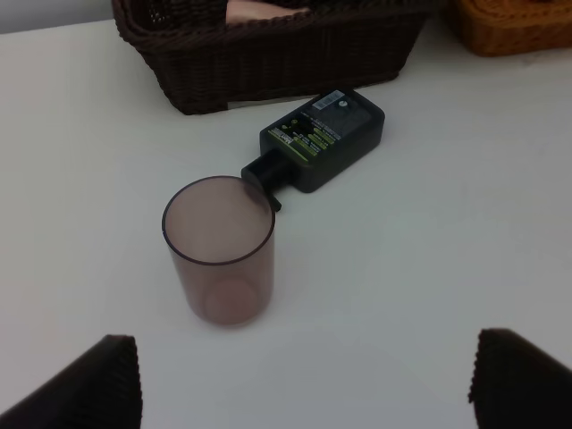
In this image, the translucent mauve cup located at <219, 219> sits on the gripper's left.
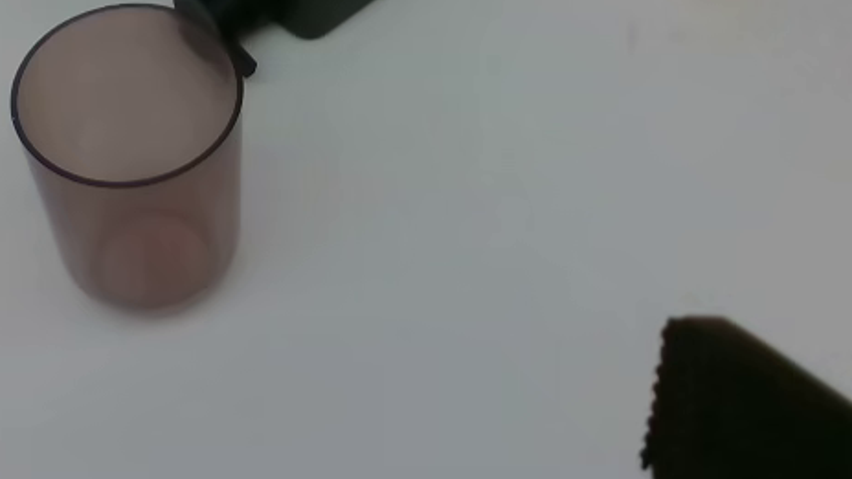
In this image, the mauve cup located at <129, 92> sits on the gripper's left.
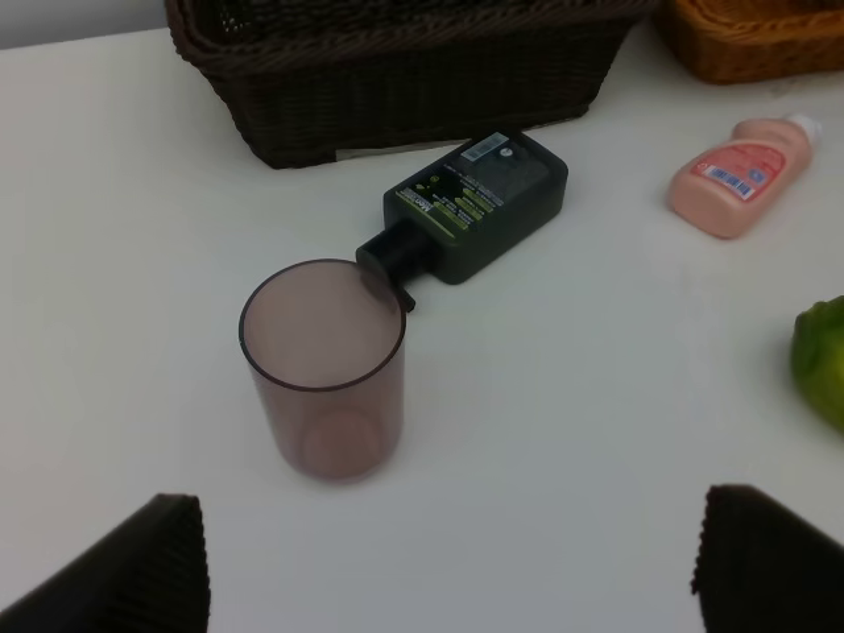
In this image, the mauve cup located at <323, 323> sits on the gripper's left.
